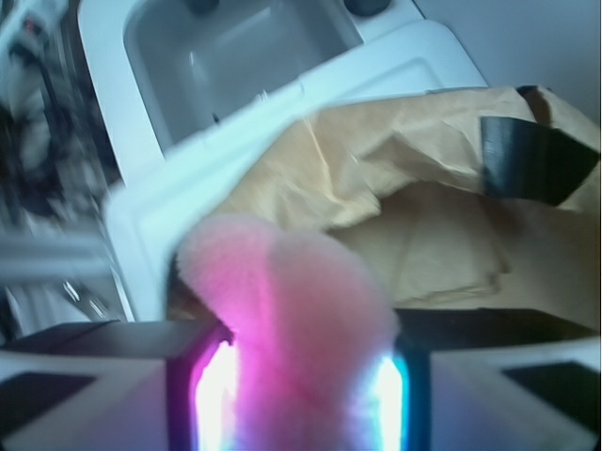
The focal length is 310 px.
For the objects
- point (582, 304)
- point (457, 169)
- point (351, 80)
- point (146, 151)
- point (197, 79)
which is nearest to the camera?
point (457, 169)

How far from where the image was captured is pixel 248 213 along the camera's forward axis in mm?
97

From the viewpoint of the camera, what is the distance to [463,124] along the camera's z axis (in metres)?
0.089

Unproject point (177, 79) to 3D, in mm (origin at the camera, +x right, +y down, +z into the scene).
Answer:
(-119, -163, 328)

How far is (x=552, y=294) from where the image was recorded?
0.560ft

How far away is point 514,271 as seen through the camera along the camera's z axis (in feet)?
0.583

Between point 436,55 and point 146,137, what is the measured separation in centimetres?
24.3

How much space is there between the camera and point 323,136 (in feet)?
0.374

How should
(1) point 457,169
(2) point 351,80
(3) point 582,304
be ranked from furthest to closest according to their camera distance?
1. (2) point 351,80
2. (3) point 582,304
3. (1) point 457,169

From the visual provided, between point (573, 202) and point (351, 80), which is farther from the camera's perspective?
point (351, 80)

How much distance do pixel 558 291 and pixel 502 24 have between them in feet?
0.522

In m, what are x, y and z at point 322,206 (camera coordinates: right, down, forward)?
(0.012, -0.008, 0.108)

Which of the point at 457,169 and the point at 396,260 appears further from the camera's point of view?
the point at 396,260

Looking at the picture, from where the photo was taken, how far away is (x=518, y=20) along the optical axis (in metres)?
0.152

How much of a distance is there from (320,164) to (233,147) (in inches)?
5.38

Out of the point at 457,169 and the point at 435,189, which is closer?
the point at 457,169

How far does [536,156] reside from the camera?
0.089 meters

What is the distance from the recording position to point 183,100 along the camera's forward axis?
0.326 m

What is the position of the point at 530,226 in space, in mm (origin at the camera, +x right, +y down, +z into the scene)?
(145, -2, 176)

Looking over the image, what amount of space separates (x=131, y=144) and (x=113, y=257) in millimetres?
105

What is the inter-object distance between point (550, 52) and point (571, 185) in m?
0.104

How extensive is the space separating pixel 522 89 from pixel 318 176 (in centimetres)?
7.2

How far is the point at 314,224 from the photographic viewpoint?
0.107 meters
